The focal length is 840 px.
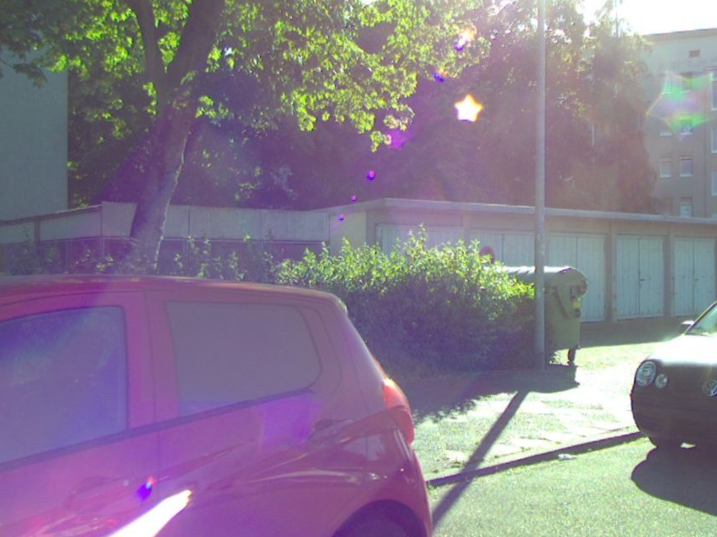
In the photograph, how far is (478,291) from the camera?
431 inches

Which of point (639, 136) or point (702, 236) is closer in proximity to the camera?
point (702, 236)

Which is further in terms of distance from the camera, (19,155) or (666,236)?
(666,236)

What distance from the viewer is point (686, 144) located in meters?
56.0

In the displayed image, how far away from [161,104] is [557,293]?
20.6 feet

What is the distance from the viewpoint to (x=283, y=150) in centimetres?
3164

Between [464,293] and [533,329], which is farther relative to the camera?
[533,329]

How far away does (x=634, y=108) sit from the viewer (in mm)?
52072

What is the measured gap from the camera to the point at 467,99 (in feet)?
102

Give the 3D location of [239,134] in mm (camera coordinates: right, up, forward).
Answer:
(-4449, 4803, 30750)

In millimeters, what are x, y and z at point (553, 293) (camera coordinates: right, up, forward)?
(2818, -350, 12399)

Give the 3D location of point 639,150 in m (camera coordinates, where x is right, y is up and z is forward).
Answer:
(16.77, 6.84, 51.31)

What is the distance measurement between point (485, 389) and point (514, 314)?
2.22 metres

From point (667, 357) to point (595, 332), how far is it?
38.1 feet

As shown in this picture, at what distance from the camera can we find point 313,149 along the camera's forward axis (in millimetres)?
31827

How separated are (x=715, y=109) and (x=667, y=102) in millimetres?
2897

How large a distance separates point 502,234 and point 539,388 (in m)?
10.4

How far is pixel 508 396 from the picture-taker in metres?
9.29

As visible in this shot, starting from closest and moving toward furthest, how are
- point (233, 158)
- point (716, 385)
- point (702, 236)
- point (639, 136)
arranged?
1. point (716, 385)
2. point (702, 236)
3. point (233, 158)
4. point (639, 136)

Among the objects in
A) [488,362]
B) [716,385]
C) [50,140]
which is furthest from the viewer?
[50,140]

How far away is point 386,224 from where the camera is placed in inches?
686

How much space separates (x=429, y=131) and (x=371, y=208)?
53.8ft

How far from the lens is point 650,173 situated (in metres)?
51.5
